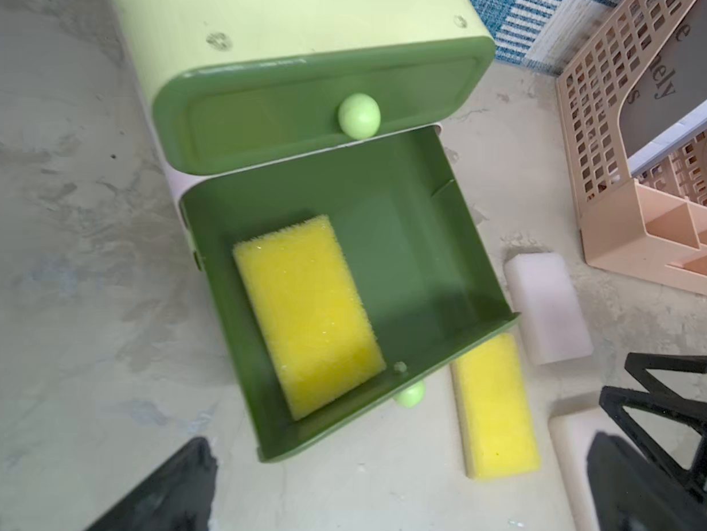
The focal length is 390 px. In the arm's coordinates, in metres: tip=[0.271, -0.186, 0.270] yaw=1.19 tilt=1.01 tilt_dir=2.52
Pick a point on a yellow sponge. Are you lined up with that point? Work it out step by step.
Yellow sponge: at (305, 299)
Spot straight below the gripper: (293, 462)
Error right in the picture ≈ -0.014 m (measured in the arm's xy plane; from this camera angle, the point appears right of the landing spot)
Error up in the picture ≈ 0.089 m
Picture right, in the arm's axes = (cos(yaw), sin(yaw)) = (cos(1.19), sin(1.19)) = (0.372, 0.928)
Picture up, in the arm's axes = (-sin(yaw), cos(yaw)) = (-0.928, 0.372)
Move = error right × picture right + error up × picture up = -0.014 × (0.372, 0.928) + 0.089 × (-0.928, 0.372) = (-0.088, 0.020) m
New position = tip + move = (0.271, -0.186) + (-0.088, 0.020) = (0.183, -0.166) m
Length of the move = √((-0.088)² + 0.020²) = 0.090 m
Lined up (within 0.02 m)? 0.090 ≥ 0.02, so no
